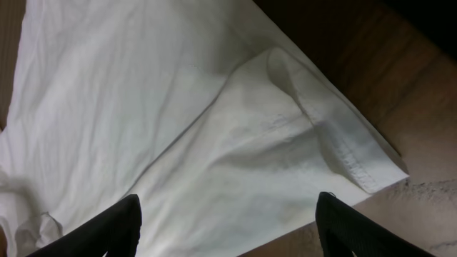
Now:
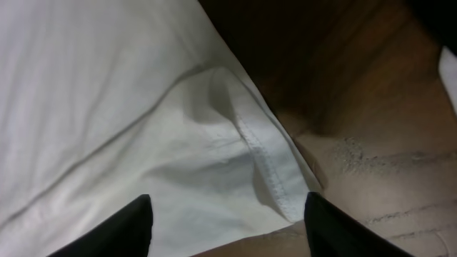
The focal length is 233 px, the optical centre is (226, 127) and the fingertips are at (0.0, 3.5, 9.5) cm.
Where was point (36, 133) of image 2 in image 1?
[116, 145]
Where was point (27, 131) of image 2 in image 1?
[109, 144]
